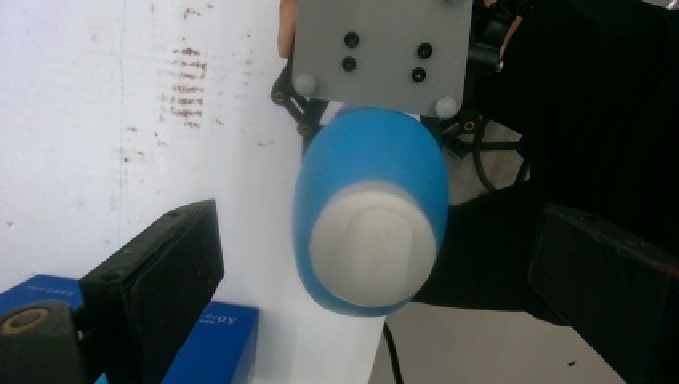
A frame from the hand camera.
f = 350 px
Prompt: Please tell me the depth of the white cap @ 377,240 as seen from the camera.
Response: 91 mm

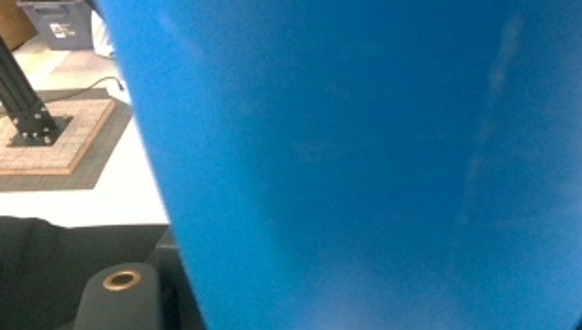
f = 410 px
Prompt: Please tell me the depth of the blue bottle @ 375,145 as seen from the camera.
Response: 39 mm

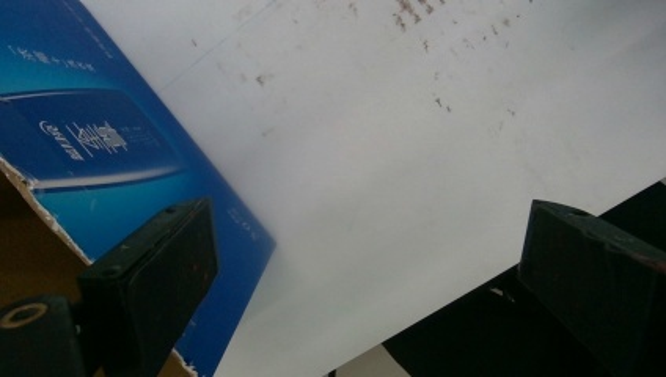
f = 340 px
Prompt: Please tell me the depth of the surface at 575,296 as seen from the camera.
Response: 74 mm

